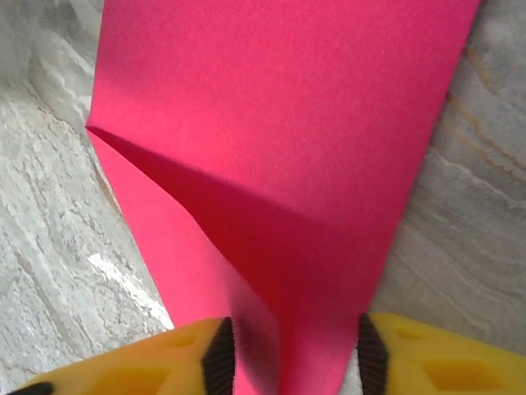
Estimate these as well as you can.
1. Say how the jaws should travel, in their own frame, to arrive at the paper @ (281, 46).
0.3 cm left; 5.6 cm up; 3.1 cm forward.
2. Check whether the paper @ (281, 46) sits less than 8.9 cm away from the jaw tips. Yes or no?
Yes.
